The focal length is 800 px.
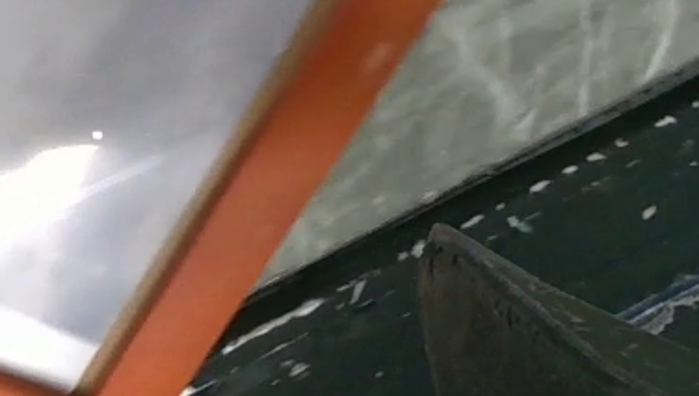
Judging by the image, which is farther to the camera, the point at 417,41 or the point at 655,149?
the point at 655,149

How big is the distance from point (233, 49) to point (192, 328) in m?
0.079

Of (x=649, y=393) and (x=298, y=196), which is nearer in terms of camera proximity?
(x=649, y=393)

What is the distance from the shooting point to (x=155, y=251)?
0.217 meters

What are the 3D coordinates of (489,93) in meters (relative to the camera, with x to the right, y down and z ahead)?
(0.038, -0.029, 0.230)

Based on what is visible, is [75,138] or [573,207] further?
[573,207]

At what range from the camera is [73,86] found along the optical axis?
0.622 ft

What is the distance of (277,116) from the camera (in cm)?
20.6

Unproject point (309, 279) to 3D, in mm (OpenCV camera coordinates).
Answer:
(-12, 24, 238)

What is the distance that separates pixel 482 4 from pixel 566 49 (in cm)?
3.0

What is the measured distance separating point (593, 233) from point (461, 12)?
0.087 m

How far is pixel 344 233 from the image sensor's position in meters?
0.234

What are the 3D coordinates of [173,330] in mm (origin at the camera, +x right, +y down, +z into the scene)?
(-49, 37, 222)

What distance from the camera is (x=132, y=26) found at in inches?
7.43

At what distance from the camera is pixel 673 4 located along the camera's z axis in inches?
9.31

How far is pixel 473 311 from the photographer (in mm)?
122

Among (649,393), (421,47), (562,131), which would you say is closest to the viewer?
(649,393)

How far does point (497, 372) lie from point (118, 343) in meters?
0.142

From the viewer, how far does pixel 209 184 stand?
0.699 feet

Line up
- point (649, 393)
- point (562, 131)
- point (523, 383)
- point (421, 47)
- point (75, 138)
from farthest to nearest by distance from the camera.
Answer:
point (562, 131)
point (421, 47)
point (75, 138)
point (523, 383)
point (649, 393)

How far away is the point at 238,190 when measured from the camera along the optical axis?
211mm

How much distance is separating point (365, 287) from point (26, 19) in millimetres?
123

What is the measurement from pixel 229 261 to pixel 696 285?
6.12 inches
